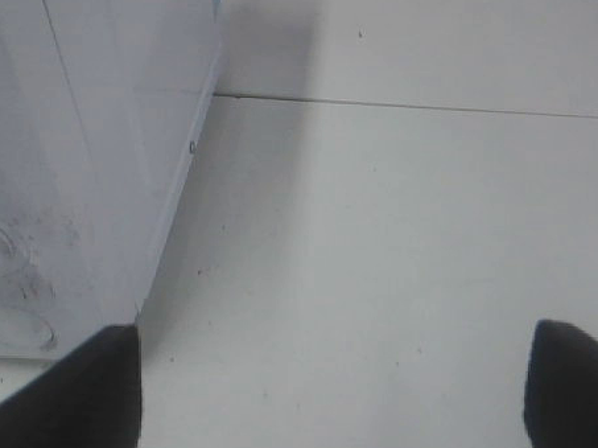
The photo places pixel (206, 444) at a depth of 338 mm.
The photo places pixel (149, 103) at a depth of 363 mm.
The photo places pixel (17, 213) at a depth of 270 mm.
